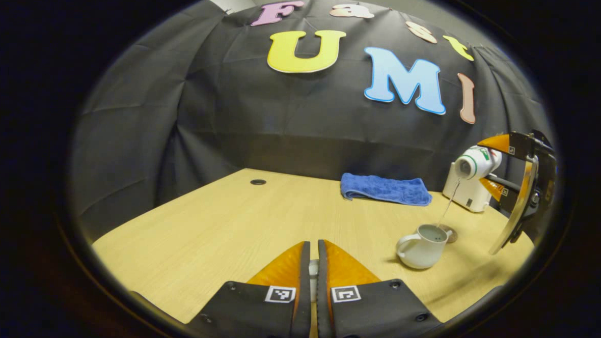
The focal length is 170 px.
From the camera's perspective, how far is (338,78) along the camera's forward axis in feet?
1.79

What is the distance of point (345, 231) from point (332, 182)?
0.34 meters

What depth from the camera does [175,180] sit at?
68.1 centimetres

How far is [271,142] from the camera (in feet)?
2.14

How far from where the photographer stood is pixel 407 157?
0.56m

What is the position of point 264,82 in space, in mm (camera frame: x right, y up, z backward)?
(-154, 403, -568)

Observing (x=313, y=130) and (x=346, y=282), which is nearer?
(x=346, y=282)

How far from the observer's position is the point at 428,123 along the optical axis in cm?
49.5

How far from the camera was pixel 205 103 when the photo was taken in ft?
1.95

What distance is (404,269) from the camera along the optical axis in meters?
0.18

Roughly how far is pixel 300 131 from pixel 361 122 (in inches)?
9.63

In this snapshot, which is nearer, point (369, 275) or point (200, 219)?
point (369, 275)

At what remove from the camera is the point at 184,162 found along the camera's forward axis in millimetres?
663

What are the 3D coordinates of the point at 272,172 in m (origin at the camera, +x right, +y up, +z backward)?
(-0.124, -0.017, -0.713)

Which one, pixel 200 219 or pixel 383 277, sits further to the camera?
pixel 200 219

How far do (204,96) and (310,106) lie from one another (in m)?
0.50

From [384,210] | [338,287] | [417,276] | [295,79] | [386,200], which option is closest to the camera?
[338,287]

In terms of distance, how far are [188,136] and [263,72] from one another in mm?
478

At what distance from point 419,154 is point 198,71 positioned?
113.5 centimetres

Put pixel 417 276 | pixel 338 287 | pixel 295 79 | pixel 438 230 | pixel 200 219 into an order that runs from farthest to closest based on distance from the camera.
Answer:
pixel 295 79
pixel 200 219
pixel 438 230
pixel 417 276
pixel 338 287

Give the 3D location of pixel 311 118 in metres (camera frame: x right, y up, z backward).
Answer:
(0.043, 0.225, -0.601)

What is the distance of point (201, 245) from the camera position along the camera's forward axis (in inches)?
8.46

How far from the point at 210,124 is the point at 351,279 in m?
0.77
